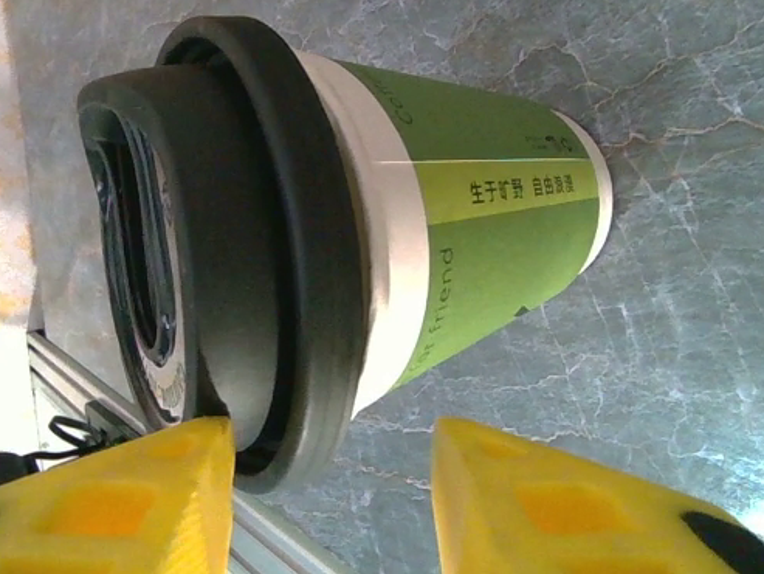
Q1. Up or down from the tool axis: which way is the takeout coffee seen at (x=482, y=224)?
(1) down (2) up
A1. (2) up

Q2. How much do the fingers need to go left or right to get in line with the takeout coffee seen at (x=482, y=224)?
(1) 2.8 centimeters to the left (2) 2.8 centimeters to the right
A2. (2) 2.8 centimeters to the right

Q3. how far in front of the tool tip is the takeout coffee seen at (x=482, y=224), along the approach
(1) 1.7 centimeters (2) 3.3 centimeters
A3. (2) 3.3 centimeters

